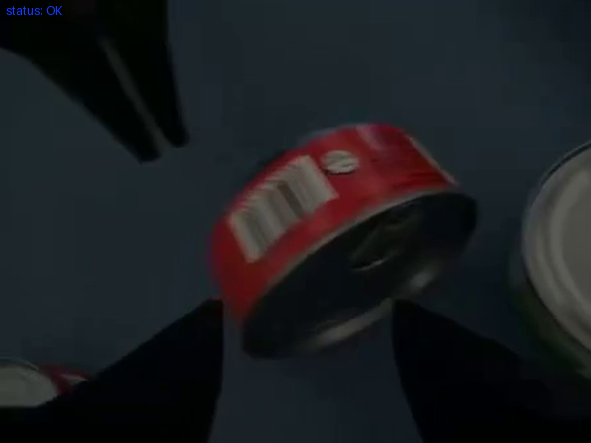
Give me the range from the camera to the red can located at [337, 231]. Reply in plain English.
Estimated at 10.3 cm.

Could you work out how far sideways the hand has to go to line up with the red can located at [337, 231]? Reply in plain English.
Best guess: 0.6 cm to the right.

